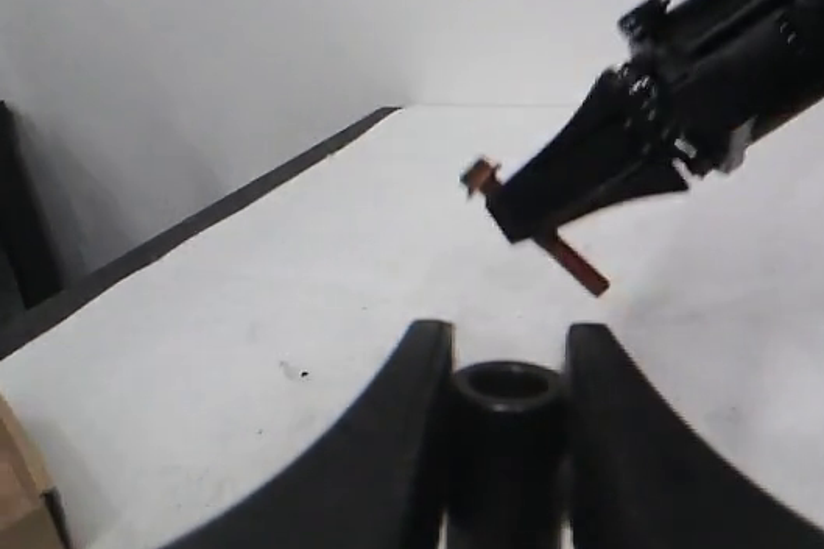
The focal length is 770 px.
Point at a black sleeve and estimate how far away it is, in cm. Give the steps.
Position in the image: (502, 456)
Endpoints: (451, 469), (565, 476)
Span in the image = sqrt((565 - 451)^2 + (476 - 469)^2) = 114 px
True span ≈ 1.6 cm
Distance = focal length * true span / span in the image = 770 * 1.6 / 114 = 10.8 cm
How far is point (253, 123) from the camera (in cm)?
109.0
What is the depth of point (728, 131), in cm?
27.1
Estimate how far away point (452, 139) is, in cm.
80.6
